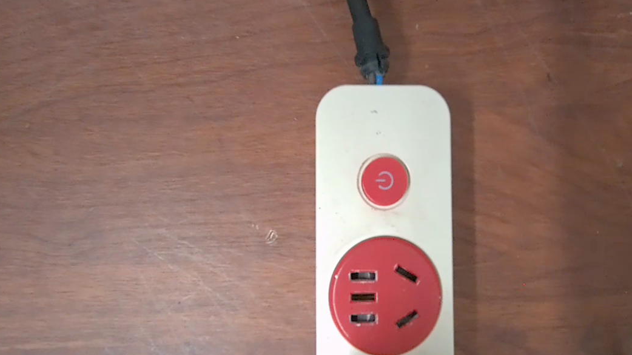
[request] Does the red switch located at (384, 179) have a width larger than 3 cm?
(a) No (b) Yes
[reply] a
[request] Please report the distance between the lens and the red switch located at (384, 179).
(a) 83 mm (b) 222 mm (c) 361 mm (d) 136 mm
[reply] d
